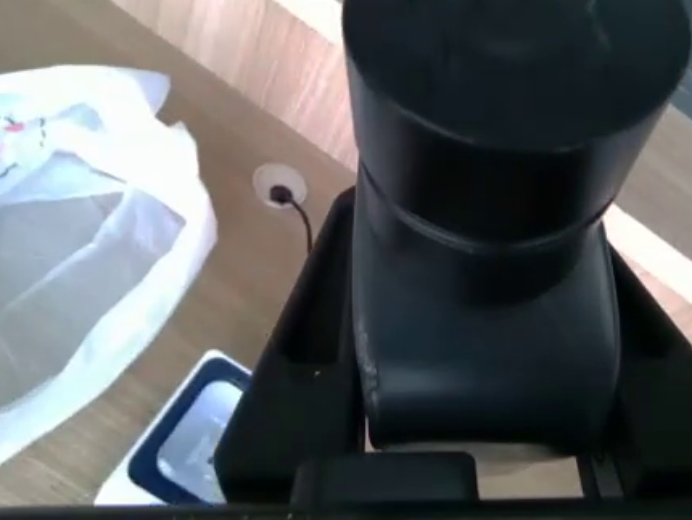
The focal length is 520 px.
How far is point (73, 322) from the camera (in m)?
0.35
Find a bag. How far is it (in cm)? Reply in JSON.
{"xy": [55, 229], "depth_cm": 38.0}
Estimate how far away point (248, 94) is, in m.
0.53
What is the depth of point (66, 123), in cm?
36.9
